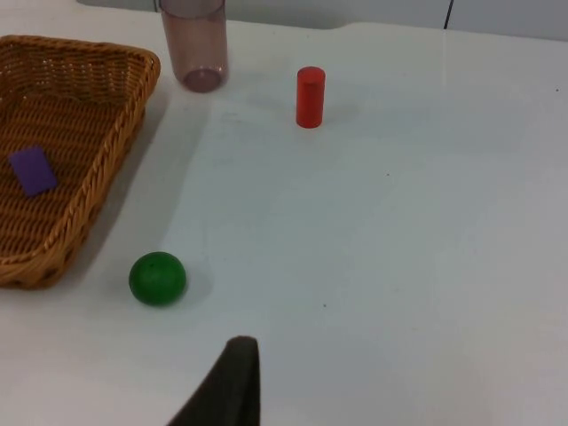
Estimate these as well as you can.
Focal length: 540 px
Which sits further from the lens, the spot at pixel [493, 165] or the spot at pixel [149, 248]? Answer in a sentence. Of the spot at pixel [149, 248] and the spot at pixel [493, 165], the more remote from the camera is the spot at pixel [493, 165].
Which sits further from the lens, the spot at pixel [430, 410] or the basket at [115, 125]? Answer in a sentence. Of the basket at [115, 125] and the spot at pixel [430, 410], the more remote from the camera is the basket at [115, 125].
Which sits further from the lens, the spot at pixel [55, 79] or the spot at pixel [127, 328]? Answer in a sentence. Of the spot at pixel [127, 328] and the spot at pixel [55, 79], the more remote from the camera is the spot at pixel [55, 79].
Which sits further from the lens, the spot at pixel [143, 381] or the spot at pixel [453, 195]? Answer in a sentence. Of the spot at pixel [453, 195] and the spot at pixel [143, 381], the more remote from the camera is the spot at pixel [453, 195].
